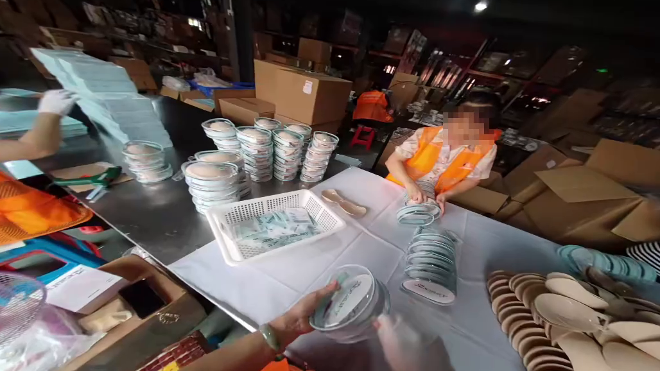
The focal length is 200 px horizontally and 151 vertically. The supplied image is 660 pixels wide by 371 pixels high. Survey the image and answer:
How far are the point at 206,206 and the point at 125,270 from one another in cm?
53.0

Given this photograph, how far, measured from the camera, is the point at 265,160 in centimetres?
105.0

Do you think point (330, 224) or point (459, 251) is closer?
point (330, 224)

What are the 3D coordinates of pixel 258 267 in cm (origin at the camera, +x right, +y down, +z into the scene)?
(-22.5, 34.4, 62.5)

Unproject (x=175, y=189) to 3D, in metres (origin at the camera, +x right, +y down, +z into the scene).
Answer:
(-0.767, 0.031, 1.042)

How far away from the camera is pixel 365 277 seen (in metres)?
0.407

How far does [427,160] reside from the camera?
3.552 ft

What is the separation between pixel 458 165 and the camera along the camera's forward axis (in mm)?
1039

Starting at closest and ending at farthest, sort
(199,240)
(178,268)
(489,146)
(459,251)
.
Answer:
(178,268) < (199,240) < (459,251) < (489,146)

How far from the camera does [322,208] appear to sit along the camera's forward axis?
833 mm

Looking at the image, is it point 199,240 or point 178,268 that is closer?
point 178,268

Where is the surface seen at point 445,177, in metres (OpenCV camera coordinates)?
(0.632, -0.058, 1.099)

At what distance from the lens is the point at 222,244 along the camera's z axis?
1.972 ft

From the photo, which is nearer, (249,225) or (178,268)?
(178,268)

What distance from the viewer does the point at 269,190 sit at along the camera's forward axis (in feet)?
4.000

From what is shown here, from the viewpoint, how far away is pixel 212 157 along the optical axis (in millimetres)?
840

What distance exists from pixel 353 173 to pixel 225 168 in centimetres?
76.8

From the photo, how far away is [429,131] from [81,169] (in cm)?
171.7

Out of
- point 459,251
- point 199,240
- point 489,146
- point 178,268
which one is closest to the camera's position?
point 178,268

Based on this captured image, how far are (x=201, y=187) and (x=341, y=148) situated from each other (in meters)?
3.908

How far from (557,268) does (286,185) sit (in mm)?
1453

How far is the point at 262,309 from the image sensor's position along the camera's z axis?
544 millimetres

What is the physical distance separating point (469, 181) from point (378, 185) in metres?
0.476
